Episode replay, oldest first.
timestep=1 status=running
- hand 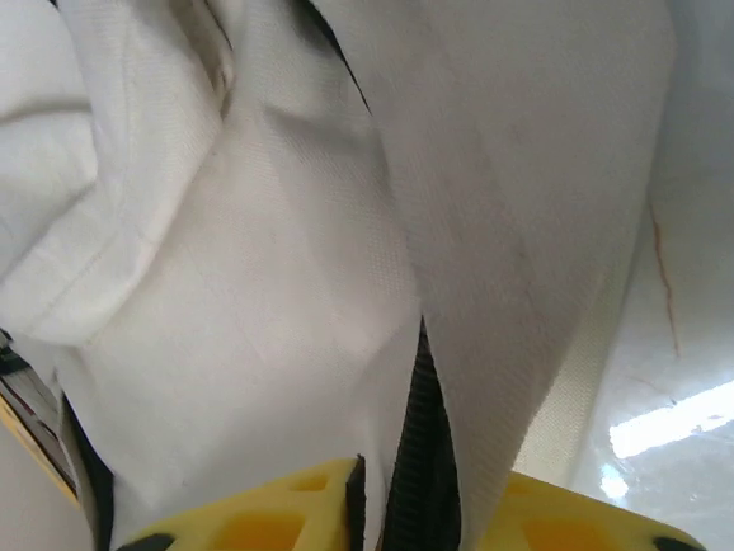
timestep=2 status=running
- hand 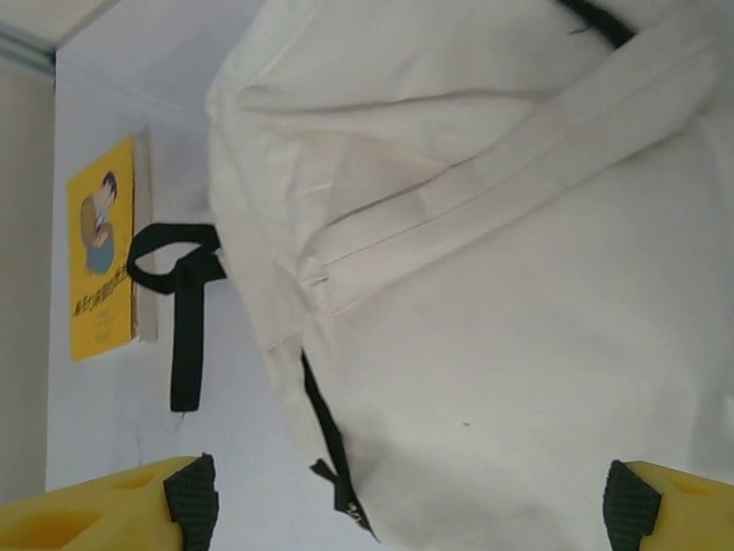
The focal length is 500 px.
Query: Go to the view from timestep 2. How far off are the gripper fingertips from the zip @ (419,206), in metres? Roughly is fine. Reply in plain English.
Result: Distance is 0.18 m.
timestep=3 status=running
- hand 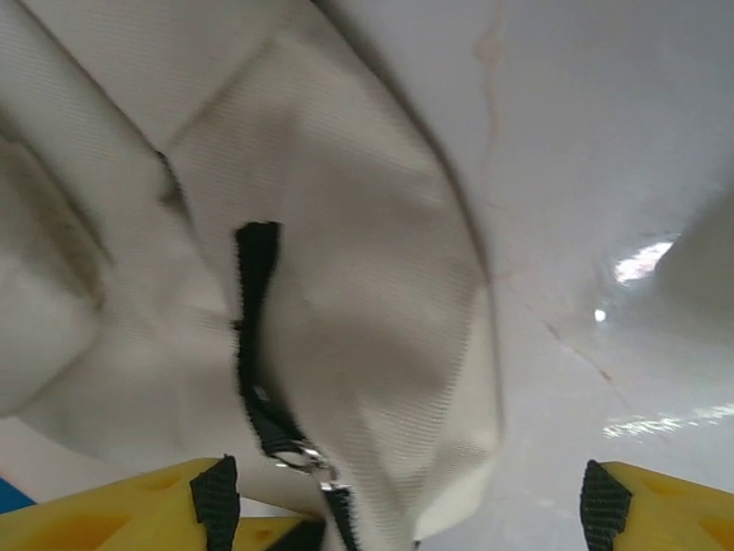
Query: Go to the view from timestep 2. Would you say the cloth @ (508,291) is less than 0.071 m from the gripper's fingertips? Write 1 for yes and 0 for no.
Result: 0
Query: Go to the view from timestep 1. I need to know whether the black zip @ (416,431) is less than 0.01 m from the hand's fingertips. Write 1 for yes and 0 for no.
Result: 0
